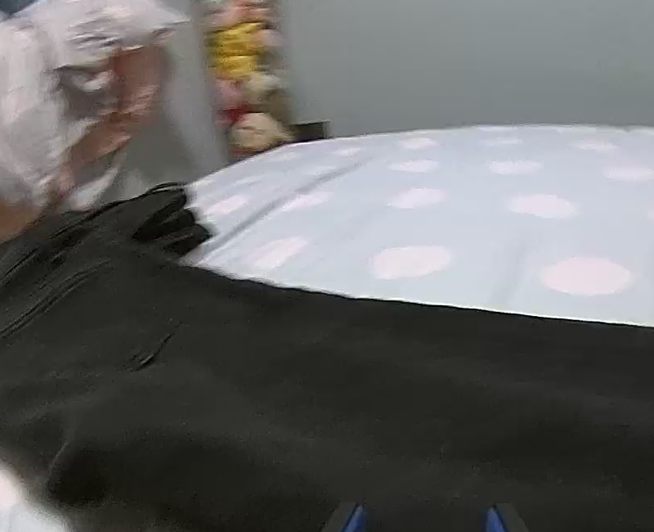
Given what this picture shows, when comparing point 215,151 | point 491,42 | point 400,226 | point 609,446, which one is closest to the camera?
point 609,446

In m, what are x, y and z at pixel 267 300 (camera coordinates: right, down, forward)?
(-0.039, 0.022, 0.404)

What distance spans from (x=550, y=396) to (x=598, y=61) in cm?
164.6

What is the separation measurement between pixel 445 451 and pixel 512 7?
1.752 m

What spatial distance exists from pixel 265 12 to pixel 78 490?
6.492 feet

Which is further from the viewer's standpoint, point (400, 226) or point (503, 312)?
point (400, 226)

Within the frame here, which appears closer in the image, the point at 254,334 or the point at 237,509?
the point at 237,509

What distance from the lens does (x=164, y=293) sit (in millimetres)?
414

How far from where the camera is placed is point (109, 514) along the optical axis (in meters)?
0.263

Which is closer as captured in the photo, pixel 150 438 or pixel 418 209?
pixel 150 438

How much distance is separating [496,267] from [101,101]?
1.454m

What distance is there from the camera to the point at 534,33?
5.514ft

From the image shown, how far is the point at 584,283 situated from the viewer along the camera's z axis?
39.3cm

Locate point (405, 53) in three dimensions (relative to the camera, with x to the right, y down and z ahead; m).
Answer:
(0.232, -0.705, 1.925)

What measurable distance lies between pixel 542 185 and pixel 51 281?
487mm

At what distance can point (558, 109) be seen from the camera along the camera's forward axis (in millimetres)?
1713

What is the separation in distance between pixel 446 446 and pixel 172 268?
10.26 inches

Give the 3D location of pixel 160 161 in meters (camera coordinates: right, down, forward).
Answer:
(-0.548, -0.350, 1.939)

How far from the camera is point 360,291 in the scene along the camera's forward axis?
1.448 feet

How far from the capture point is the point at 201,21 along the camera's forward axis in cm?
200.1

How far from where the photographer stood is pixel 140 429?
0.262 metres

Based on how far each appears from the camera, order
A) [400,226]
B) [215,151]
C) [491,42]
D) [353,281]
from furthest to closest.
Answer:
[215,151]
[491,42]
[400,226]
[353,281]

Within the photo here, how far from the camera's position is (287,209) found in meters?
0.722
